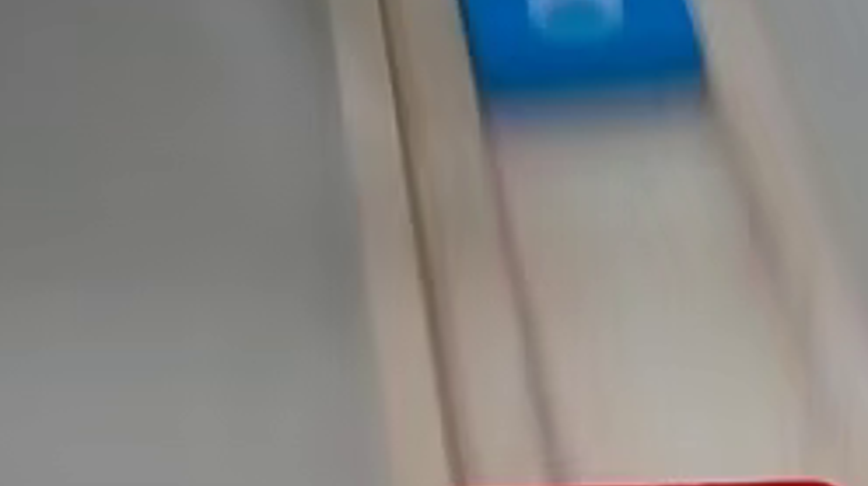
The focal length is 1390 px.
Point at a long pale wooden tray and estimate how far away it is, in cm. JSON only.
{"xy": [614, 298], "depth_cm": 18.0}
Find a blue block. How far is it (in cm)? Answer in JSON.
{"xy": [575, 8], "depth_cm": 20.2}
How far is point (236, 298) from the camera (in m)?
0.18
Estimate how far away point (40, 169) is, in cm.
19.5
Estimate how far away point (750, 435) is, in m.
0.17
